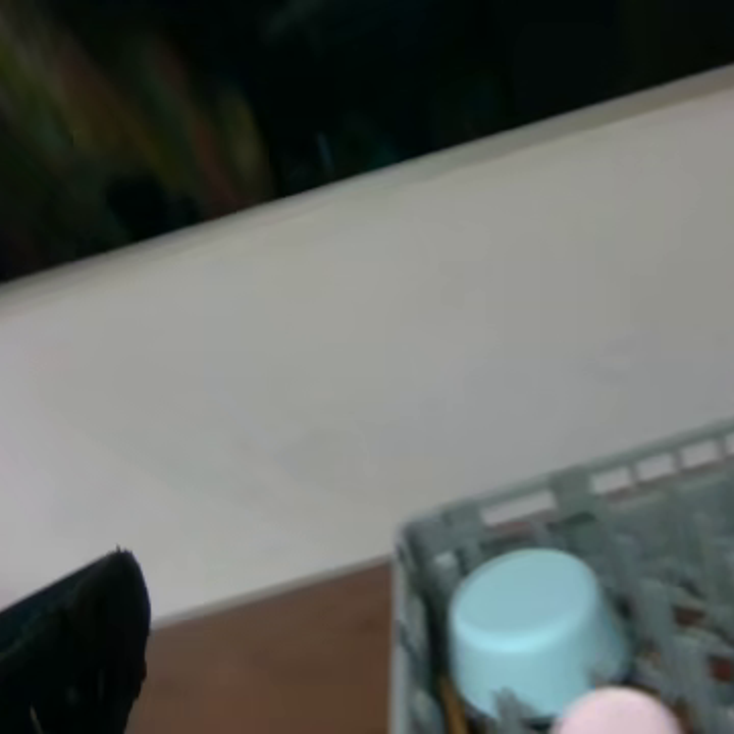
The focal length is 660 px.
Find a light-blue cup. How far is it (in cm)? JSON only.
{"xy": [535, 631], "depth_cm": 39.1}
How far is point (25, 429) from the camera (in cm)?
65.6
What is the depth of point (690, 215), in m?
0.637
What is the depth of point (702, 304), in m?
0.658
